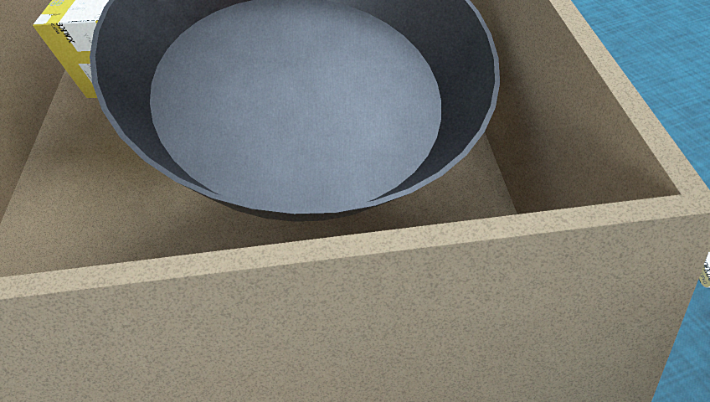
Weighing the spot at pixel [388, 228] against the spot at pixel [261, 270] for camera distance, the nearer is the spot at pixel [261, 270].
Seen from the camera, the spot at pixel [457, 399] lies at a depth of 30.4 cm.
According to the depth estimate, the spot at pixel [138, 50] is 42.9 cm from the camera.
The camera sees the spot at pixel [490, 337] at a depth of 27.6 cm.
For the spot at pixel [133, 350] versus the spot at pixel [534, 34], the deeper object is the spot at pixel [534, 34].
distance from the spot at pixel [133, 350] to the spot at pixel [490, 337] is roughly 13.8 cm
